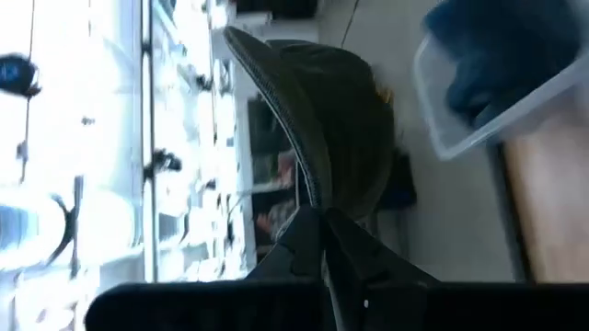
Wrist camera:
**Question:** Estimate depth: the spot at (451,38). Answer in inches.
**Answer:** approximately 13.1in

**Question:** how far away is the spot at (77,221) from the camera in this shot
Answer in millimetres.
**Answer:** approximately 1709mm

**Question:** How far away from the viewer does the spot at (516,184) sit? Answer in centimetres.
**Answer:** approximately 47.7cm

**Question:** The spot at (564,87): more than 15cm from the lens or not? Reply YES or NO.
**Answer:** YES

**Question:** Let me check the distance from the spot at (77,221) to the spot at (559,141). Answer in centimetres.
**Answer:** approximately 211.7cm

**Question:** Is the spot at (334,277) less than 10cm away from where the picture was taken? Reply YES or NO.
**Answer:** YES

